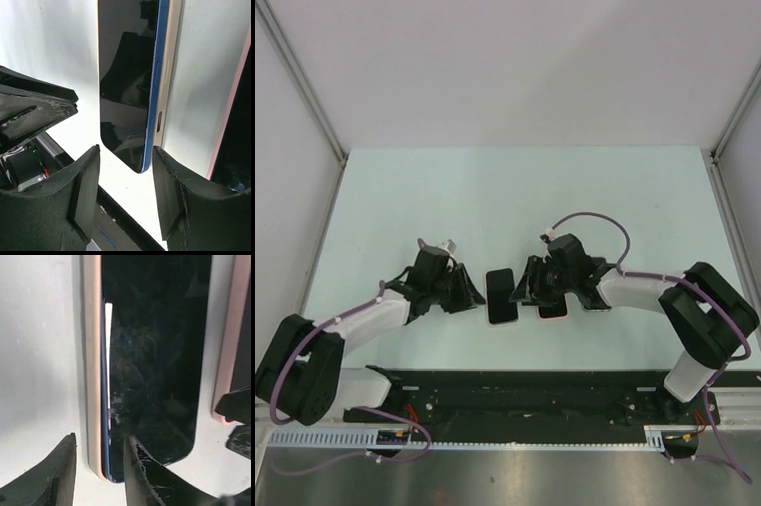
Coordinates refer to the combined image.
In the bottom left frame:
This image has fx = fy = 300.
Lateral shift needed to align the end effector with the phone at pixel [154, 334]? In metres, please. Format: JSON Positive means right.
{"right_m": 0.032}
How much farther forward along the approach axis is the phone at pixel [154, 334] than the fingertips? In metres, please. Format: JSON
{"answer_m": 0.060}
